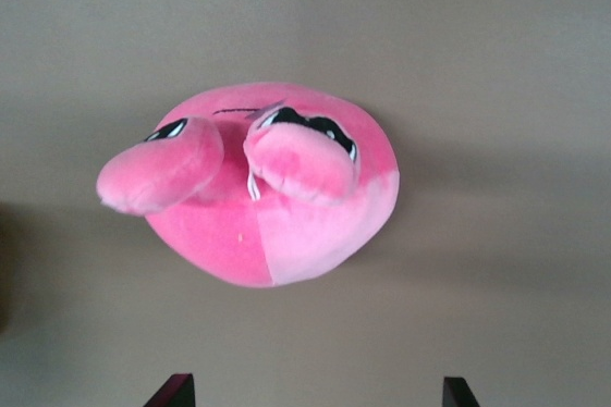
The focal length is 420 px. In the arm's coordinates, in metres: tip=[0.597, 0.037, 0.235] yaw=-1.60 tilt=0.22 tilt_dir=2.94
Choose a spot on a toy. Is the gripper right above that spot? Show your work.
Toy: pixel (229, 206)
Spot straight below the gripper: (340, 257)
Gap right in the picture ≈ -0.056 m
Gap up in the picture ≈ 0.049 m
Picture right, in the arm's axes = (cos(yaw), sin(yaw)) = (cos(-1.60), sin(-1.60)) = (-0.029, -1.000)
Picture up, in the arm's axes = (-sin(yaw), cos(yaw)) = (1.000, -0.029)
Move = gap right × picture right + gap up × picture up = -0.056 × (-0.029, -1.000) + 0.049 × (1.000, -0.029) = (0.051, 0.055) m
Target = tip + move = (0.597, 0.037) + (0.051, 0.055) = (0.648, 0.092) m
Length of the move = √(0.051² + 0.055²) = 0.075 m
Lined up (within 0.02 m)? 0.075 ≥ 0.02, so no
